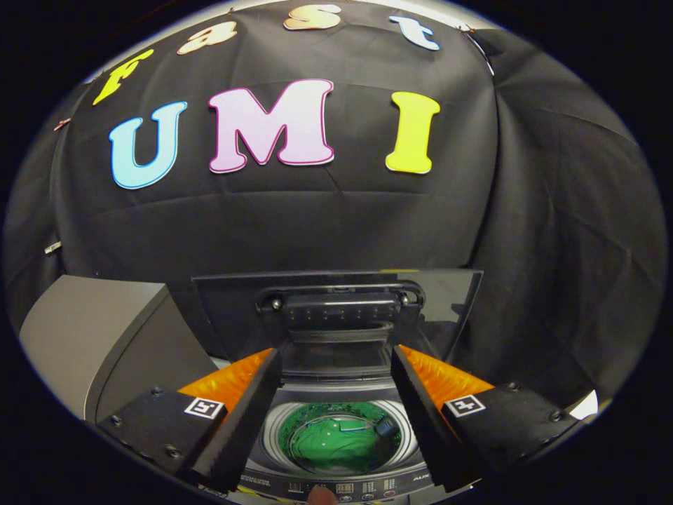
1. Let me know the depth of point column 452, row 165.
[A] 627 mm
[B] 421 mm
[A] 627 mm
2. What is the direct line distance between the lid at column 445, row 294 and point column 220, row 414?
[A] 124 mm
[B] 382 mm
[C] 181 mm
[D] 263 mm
[D] 263 mm
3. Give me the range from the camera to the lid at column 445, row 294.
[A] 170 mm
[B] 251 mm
[B] 251 mm
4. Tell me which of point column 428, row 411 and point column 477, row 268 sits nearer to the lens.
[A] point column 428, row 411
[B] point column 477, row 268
[A] point column 428, row 411
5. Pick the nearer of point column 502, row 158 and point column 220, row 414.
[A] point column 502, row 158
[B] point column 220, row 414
[B] point column 220, row 414
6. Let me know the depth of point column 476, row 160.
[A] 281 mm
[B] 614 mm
[B] 614 mm
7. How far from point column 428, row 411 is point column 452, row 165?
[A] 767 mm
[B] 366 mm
[A] 767 mm
